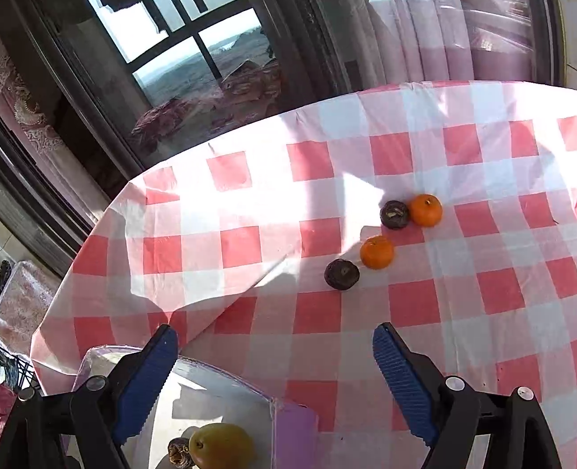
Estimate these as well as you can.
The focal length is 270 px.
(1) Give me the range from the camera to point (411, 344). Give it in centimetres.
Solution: 24.9 centimetres
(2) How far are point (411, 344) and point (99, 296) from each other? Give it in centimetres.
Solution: 38.6 centimetres
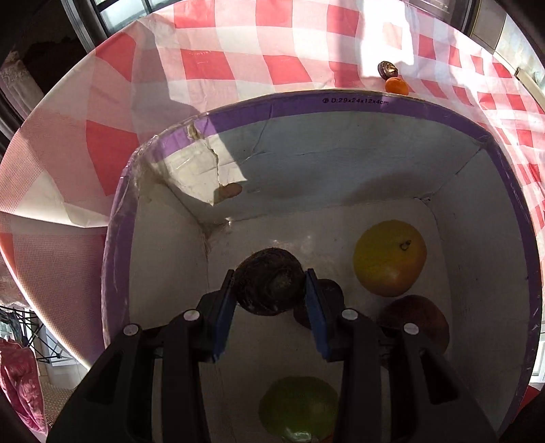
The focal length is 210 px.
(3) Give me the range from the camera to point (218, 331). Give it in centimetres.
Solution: 7.1 centimetres
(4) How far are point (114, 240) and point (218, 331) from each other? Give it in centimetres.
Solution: 5.7 centimetres
